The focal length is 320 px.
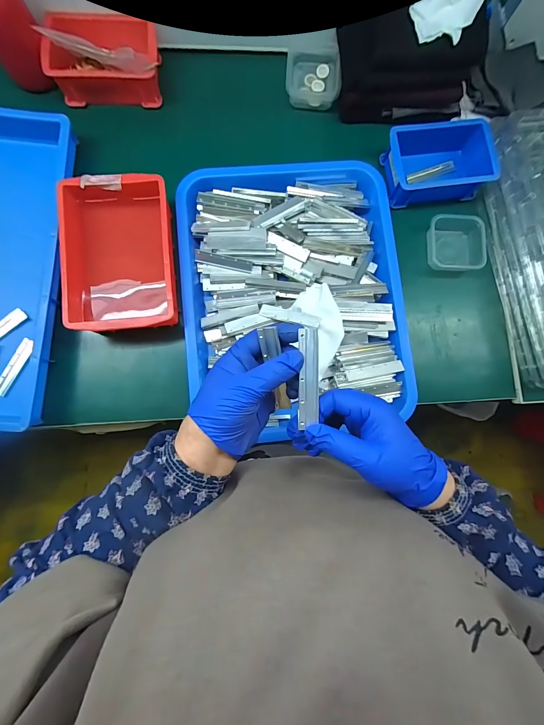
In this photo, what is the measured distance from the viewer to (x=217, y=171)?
0.46m

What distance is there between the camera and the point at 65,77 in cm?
44.0

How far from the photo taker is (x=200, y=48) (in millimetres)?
478

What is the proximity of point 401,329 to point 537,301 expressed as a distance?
0.19 m

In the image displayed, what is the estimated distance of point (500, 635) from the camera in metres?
0.17

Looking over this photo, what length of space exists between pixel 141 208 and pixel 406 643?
555mm

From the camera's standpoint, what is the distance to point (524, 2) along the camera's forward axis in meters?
0.47

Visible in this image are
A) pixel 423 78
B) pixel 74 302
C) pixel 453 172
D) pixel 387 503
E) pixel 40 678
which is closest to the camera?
pixel 40 678

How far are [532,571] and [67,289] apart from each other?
0.55 metres

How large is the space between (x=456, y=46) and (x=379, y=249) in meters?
0.26

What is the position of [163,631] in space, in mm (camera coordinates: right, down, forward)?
(-59, 146, 172)

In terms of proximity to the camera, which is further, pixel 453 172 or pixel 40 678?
pixel 453 172

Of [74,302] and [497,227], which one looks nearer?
[74,302]

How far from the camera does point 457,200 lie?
1.632 ft

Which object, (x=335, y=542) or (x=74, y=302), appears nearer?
(x=335, y=542)

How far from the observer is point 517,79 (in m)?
0.49

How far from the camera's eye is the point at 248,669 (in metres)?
0.16

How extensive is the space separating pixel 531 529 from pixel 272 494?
1519 millimetres

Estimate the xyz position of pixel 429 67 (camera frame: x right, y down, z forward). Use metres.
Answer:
(0.215, -0.402, 0.431)

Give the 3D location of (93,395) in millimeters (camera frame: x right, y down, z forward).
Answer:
(-248, 47, 441)

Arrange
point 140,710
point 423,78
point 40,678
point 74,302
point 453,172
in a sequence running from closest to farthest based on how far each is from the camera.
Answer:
point 140,710
point 40,678
point 74,302
point 423,78
point 453,172

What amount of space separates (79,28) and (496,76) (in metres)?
0.61

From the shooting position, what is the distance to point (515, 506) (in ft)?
4.12
